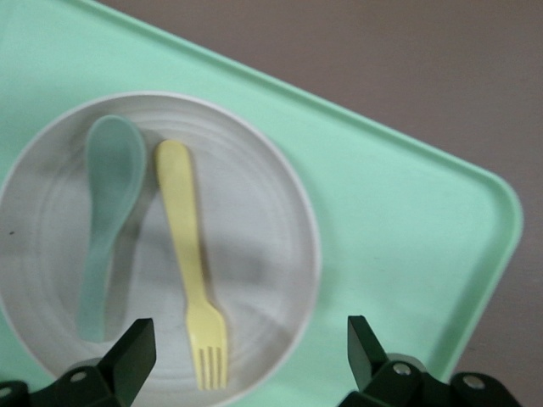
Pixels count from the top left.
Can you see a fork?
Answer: Yes
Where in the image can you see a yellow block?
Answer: Yellow block not found
